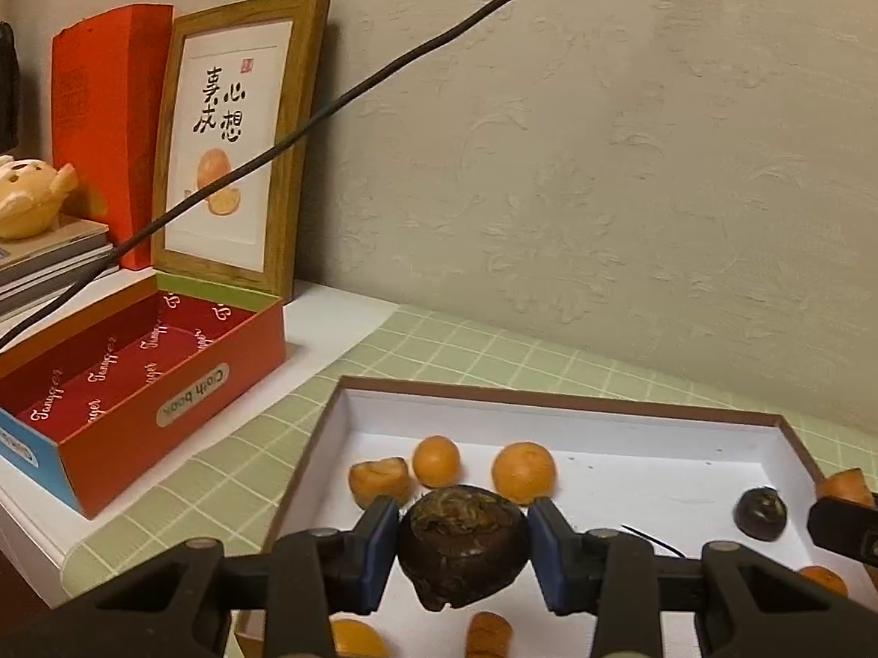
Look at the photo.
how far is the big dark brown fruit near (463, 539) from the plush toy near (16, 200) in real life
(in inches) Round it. Around 29 in
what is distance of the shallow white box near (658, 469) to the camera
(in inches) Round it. Around 15 in
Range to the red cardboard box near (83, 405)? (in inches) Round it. Around 15 in
